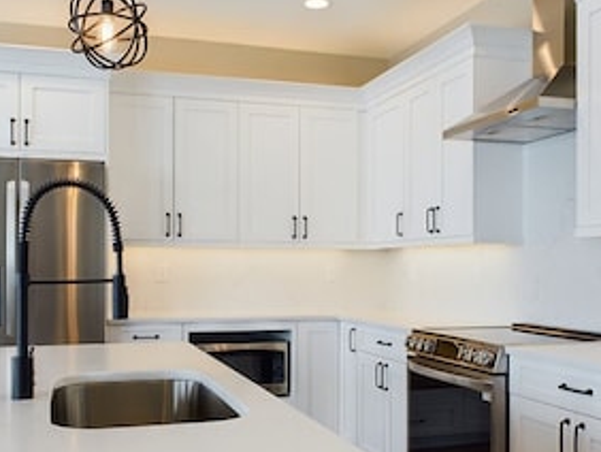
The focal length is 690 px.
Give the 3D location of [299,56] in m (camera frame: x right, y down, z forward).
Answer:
(-0.01, -1.25, 5.19)

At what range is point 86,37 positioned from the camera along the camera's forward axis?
2.36m

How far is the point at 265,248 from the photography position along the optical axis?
4.78 m

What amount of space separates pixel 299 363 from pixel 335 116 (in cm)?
174

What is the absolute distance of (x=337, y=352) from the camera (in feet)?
14.7

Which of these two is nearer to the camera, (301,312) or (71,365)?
(71,365)

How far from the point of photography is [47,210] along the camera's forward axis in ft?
12.6

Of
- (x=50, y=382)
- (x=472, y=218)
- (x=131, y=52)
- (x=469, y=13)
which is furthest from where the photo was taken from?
(x=469, y=13)

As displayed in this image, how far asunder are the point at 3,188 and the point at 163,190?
97cm

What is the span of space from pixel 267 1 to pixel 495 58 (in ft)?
4.66

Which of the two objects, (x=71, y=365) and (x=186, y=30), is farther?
(x=186, y=30)

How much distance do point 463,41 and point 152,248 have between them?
236 cm

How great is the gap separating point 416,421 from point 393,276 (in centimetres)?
186

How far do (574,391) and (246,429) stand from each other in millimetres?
1517

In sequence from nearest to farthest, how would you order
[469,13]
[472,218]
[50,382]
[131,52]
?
[50,382]
[131,52]
[472,218]
[469,13]

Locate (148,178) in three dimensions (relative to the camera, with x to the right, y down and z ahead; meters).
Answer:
(-0.98, -0.30, 4.39)

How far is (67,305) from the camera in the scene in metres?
3.81

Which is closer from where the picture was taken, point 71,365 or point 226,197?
point 71,365

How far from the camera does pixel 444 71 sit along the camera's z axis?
3.87 m

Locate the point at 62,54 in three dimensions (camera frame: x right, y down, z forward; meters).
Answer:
(-1.38, -0.99, 4.00)

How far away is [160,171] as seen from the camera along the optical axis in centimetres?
442

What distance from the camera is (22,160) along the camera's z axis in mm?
3909

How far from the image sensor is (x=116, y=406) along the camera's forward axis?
203cm
